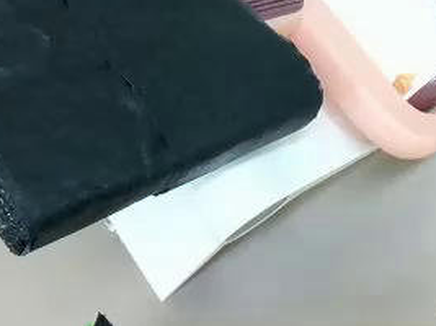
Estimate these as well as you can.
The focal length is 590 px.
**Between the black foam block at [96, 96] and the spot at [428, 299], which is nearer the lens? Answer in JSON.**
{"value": "black foam block at [96, 96]"}

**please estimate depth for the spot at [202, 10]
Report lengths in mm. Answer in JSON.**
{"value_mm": 152}

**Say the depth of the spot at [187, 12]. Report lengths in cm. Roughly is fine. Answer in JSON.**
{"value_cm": 15}

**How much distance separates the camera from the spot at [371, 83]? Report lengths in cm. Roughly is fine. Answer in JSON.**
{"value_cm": 18}

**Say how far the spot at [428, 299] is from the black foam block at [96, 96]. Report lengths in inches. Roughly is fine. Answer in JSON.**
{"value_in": 7}

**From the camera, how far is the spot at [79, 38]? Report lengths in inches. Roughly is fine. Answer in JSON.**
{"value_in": 5}

